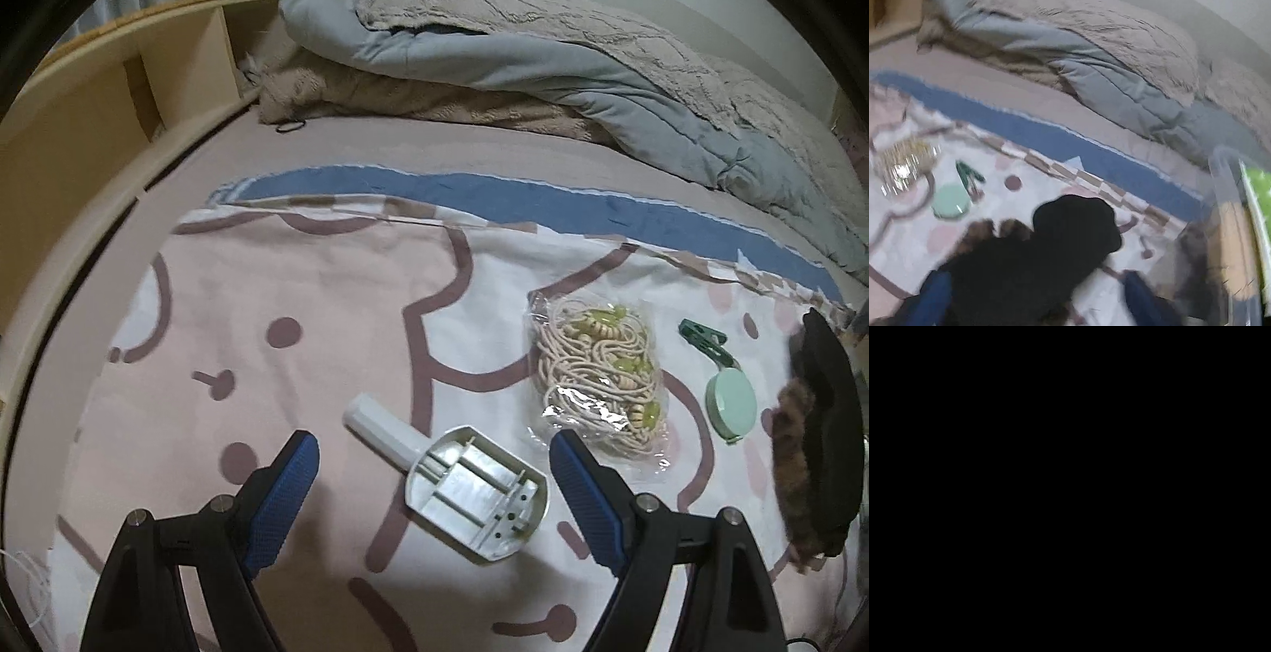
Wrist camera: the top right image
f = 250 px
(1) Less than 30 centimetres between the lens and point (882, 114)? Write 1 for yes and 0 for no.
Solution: 0
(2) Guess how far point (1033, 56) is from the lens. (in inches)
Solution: That's 23.8 inches.
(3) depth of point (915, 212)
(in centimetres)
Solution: Close to 26.6 centimetres.
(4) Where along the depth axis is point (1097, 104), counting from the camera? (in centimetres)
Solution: About 58.7 centimetres.
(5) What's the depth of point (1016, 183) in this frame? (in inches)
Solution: I'd say 13.2 inches.
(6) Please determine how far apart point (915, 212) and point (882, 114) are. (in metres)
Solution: Estimated: 0.253 metres.
